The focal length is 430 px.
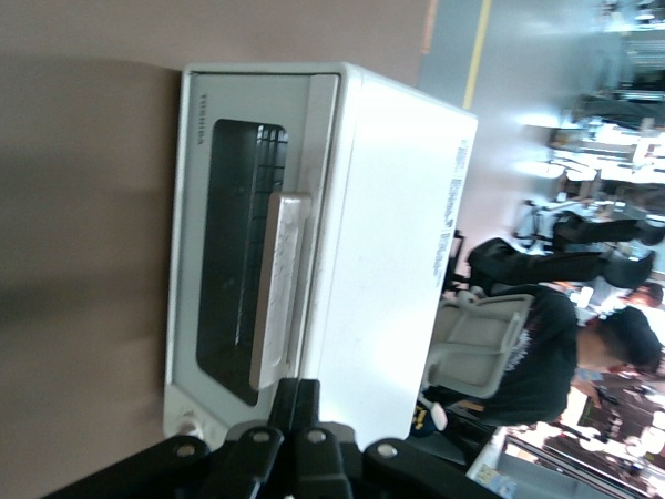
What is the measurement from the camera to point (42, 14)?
0.976ft

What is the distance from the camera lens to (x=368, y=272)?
0.322 metres

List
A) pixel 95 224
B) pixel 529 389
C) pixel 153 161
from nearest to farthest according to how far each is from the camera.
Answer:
pixel 95 224 → pixel 153 161 → pixel 529 389

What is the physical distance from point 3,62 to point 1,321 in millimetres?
189

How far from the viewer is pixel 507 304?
1.614 m

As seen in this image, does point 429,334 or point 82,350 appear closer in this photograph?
point 82,350

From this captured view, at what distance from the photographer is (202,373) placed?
38.6cm

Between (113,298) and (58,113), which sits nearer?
(58,113)

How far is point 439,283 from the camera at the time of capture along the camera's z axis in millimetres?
433

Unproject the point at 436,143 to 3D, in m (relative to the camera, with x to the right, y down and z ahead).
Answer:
(0.085, -0.087, 0.349)

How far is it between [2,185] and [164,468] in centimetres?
30.6

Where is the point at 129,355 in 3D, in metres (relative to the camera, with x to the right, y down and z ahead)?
(-0.201, 0.105, 0.419)

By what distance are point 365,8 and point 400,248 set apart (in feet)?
1.210

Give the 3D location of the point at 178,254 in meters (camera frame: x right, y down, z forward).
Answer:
(-0.143, 0.005, 0.396)

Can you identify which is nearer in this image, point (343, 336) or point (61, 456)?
point (343, 336)

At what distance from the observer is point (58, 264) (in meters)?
0.347

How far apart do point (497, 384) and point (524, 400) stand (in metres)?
0.095

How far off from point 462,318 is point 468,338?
4.90 inches

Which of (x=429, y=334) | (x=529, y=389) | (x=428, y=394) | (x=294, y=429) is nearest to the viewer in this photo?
(x=294, y=429)

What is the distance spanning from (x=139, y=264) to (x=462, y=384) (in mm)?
1390

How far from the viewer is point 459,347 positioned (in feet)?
5.238

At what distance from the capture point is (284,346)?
0.292m

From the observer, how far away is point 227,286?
40.2 cm
